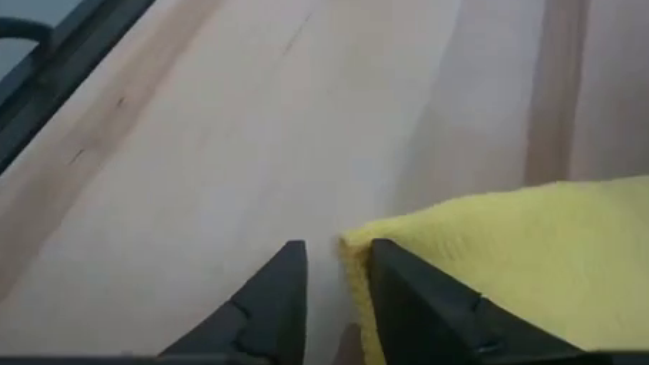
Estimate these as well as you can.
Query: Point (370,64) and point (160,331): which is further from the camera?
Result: point (370,64)
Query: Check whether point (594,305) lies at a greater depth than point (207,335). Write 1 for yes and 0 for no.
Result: 1
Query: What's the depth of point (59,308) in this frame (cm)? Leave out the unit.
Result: 9.0
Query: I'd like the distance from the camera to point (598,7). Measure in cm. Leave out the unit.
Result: 15.4
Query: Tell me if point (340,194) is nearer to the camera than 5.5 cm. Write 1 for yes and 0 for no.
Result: 0
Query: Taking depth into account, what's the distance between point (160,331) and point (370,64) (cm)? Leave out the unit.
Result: 8.8
